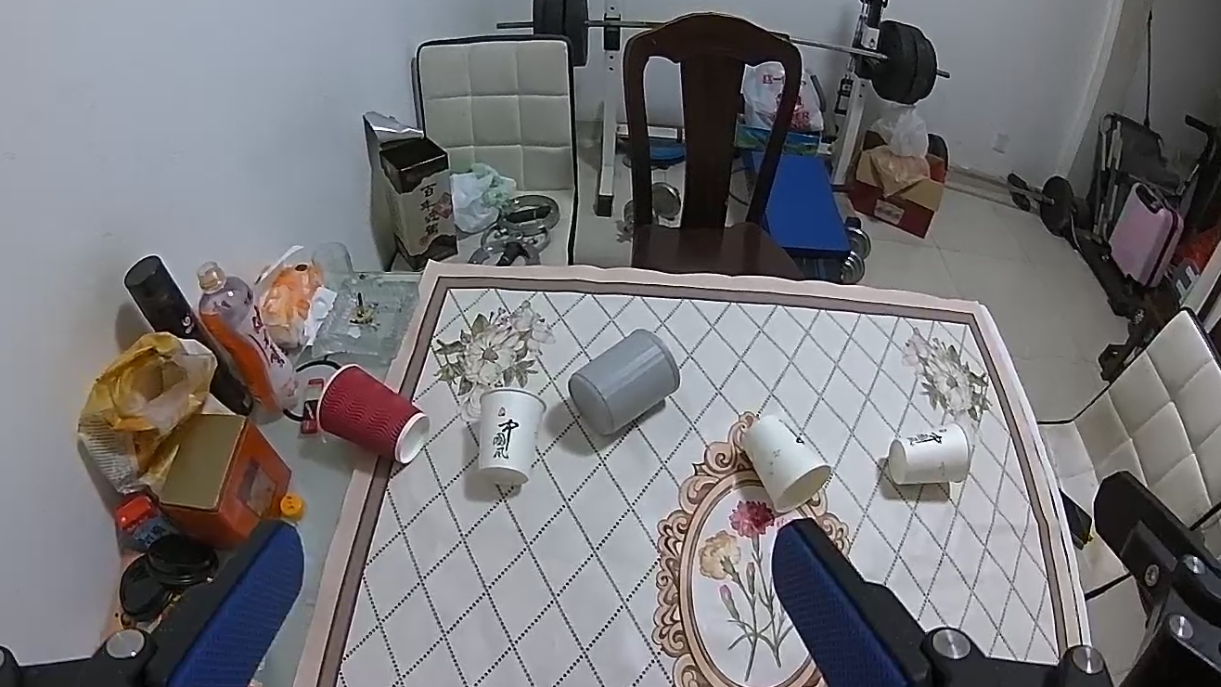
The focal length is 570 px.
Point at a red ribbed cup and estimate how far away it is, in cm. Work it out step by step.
Position in the image: (363, 410)
Edge pixels: (324, 390), (425, 440)
Span in the image = sqrt((425 - 324)^2 + (440 - 390)^2) = 113 px
Real span: about 12.7 cm
Distance = focal length * real span / span in the image = 570 * 12.7 / 113 = 64.1 cm
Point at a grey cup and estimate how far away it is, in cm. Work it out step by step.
Position in the image: (636, 372)
Edge pixels: (579, 414), (669, 350)
Span in the image = sqrt((669 - 579)^2 + (414 - 350)^2) = 110 px
Real span: about 12.1 cm
Distance = focal length * real span / span in the image = 570 * 12.1 / 110 = 62.7 cm
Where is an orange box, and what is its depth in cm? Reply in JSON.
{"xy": [224, 481], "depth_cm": 49.5}
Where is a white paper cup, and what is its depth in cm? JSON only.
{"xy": [790, 469], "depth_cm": 52.0}
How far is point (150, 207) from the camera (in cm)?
55.5
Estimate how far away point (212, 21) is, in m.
0.585
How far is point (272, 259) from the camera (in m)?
0.844
